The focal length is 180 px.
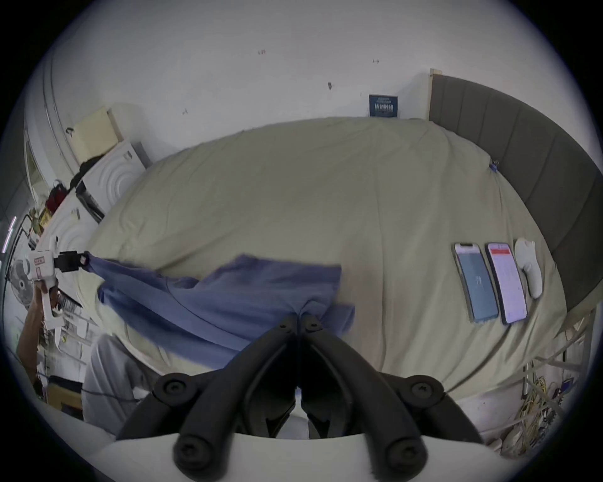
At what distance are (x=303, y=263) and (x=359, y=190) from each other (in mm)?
205

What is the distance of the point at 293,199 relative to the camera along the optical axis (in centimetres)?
37.3

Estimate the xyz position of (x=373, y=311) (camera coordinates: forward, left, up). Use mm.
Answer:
(213, -95, -93)

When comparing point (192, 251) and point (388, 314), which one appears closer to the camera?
point (388, 314)

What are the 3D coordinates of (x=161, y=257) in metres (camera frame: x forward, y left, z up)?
(0.335, 0.330, -0.038)

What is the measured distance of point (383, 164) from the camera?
0.411 metres

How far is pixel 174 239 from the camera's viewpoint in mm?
363

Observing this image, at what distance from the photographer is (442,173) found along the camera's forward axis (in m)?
0.355

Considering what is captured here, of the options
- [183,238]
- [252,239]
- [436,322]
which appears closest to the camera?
[436,322]

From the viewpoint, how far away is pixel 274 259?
0.931 feet

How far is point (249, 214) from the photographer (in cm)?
36.7

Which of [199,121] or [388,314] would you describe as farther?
[199,121]

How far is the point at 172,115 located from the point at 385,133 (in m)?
1.405

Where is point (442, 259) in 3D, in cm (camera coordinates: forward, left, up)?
(23.3, -23.2, -2.9)

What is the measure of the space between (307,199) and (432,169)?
35.3 cm

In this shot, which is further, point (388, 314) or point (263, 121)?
point (263, 121)

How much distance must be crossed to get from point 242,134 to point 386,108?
85.7 centimetres

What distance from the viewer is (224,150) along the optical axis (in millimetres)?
698

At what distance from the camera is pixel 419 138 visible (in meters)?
0.496

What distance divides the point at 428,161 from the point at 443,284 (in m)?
0.380

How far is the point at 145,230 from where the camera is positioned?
426mm

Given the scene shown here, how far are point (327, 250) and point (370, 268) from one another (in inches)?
2.91

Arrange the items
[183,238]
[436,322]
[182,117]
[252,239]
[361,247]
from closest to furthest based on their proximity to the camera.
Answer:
[436,322] < [361,247] < [252,239] < [183,238] < [182,117]
